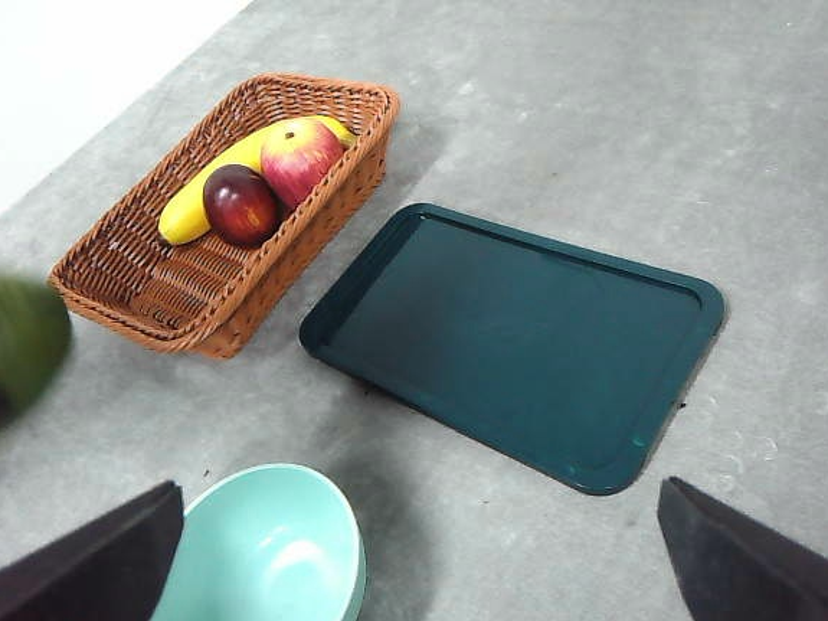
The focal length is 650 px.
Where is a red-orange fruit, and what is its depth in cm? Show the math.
Location: (300, 157)
Edges: (269, 185), (327, 127)
Span in pixels = sqrt((327 - 269)**2 + (185 - 127)**2) = 82 px
True span ~ 6.7 cm
Depth = focal length * true span / span in pixels = 650 * 6.7 / 82 = 53.1 cm
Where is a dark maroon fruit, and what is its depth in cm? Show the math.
Location: (241, 205)
Edges: (210, 225), (268, 189)
Span in pixels = sqrt((268 - 210)**2 + (225 - 189)**2) = 68 px
True span ~ 5.5 cm
Depth = focal length * true span / span in pixels = 650 * 5.5 / 68 = 52.6 cm
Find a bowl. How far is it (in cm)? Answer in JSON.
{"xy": [258, 575], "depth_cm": 38.5}
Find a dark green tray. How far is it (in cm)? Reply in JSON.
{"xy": [517, 337], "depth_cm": 43.9}
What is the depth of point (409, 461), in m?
0.411
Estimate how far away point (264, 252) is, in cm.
46.9
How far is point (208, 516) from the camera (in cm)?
37.1
